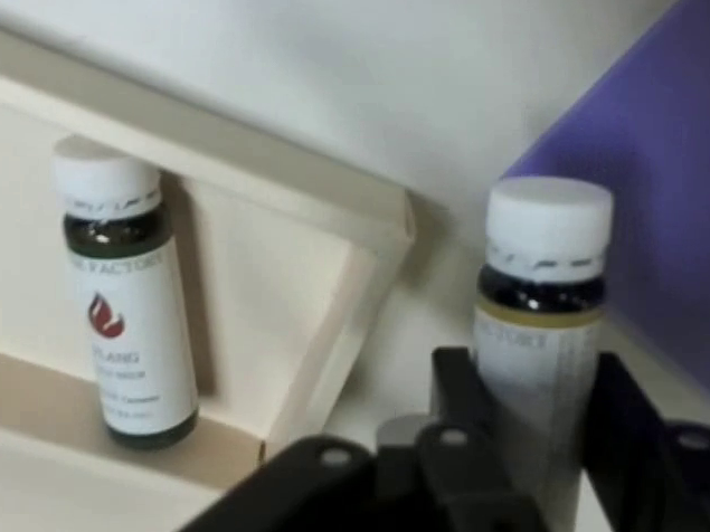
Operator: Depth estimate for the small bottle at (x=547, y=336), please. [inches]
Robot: Approx. 5.9 inches.
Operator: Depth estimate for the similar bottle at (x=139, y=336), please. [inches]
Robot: Approx. 7.5 inches.
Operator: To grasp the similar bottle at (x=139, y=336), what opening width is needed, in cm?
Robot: Approx. 2.3 centimetres.
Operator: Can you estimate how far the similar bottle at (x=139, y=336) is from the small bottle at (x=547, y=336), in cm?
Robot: Approx. 9.5 centimetres.
